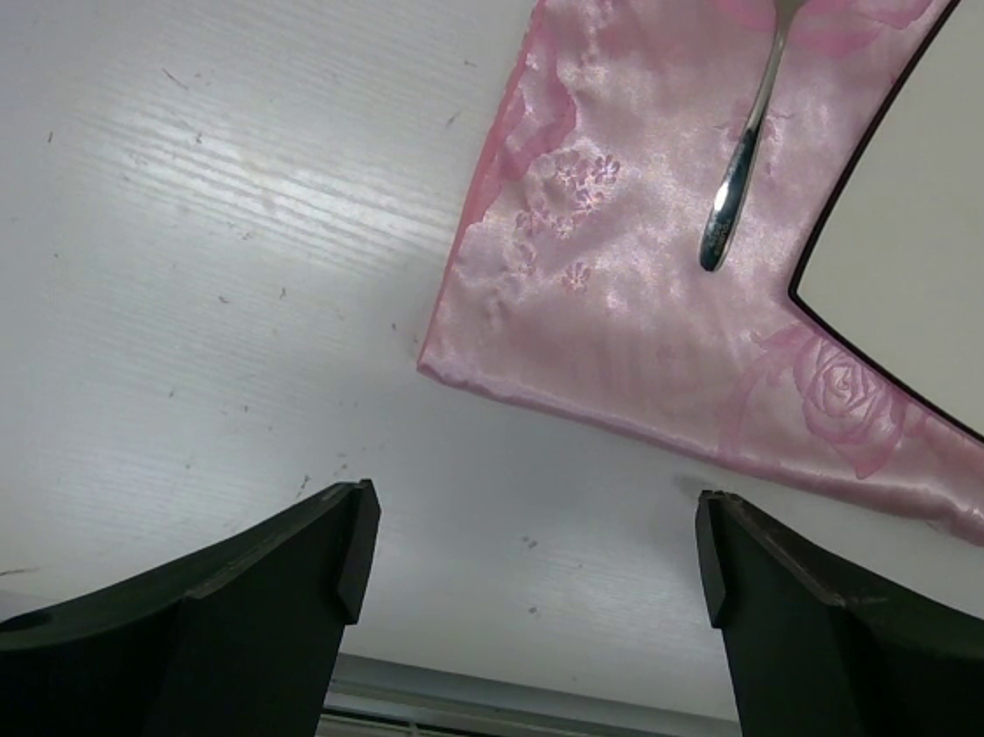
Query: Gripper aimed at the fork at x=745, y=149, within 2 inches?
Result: No.
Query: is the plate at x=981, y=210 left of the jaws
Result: No.
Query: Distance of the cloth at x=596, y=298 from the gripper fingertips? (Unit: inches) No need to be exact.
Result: 8
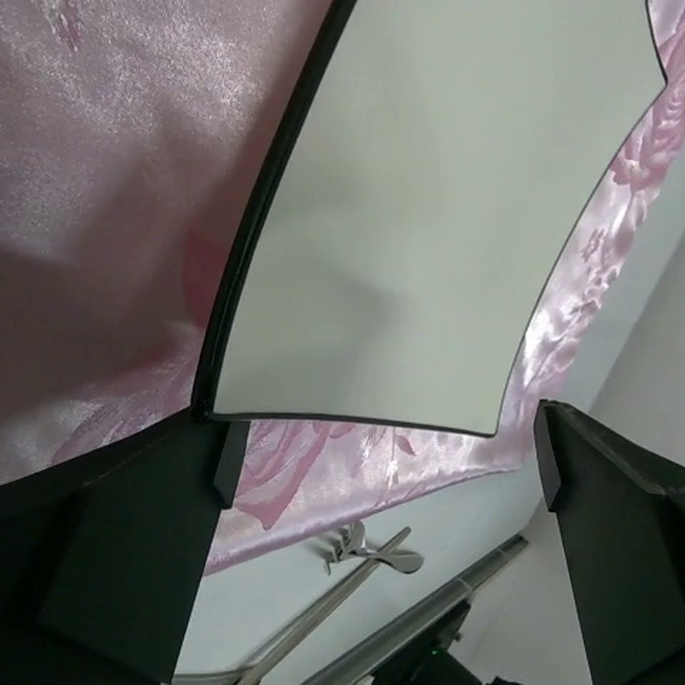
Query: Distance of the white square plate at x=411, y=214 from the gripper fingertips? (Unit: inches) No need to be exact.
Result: 3
